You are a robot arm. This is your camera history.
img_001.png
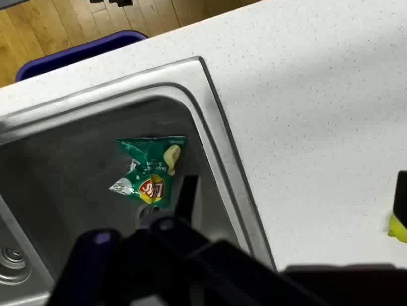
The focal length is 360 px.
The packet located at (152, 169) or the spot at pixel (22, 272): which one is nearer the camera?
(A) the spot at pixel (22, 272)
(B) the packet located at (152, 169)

B

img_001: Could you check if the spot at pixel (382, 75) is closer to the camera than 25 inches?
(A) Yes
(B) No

A

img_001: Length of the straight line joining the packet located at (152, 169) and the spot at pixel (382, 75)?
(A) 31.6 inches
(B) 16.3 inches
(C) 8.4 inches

B

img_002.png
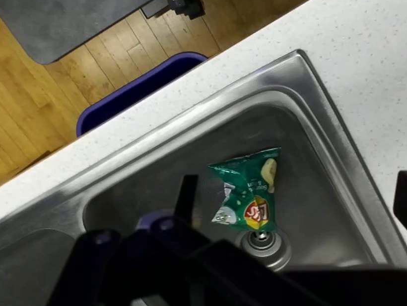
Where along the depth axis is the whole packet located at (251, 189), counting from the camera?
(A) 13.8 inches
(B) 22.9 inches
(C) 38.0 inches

B

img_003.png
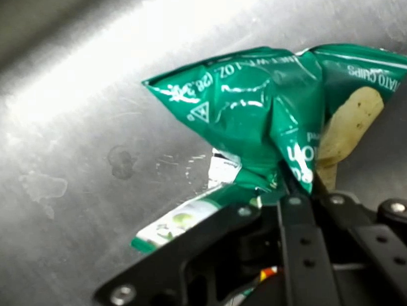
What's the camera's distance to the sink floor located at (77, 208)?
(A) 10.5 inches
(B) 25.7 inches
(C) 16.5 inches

A

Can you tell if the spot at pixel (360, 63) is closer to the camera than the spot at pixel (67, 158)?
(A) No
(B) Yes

B

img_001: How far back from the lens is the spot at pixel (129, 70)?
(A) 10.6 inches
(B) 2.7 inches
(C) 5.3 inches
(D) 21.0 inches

D

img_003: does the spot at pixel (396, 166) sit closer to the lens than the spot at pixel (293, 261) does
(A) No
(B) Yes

A

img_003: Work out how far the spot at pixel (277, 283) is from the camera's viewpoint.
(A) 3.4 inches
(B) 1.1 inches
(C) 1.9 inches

A

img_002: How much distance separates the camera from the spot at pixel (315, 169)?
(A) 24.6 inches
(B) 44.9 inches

A

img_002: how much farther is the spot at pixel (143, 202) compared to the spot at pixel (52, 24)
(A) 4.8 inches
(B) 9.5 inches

B

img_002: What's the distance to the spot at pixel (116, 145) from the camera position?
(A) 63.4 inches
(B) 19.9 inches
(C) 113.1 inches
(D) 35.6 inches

B

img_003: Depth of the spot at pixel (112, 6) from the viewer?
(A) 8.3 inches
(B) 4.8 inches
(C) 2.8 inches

A

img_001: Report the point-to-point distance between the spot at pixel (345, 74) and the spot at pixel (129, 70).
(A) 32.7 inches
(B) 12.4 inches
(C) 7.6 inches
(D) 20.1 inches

B

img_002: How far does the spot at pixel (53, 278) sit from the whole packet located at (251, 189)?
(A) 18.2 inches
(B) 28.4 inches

A

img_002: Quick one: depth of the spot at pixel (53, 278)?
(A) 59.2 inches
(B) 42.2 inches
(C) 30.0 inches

C

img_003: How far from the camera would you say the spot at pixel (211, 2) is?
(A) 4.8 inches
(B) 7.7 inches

B

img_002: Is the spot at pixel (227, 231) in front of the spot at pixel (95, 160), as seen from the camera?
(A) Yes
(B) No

B

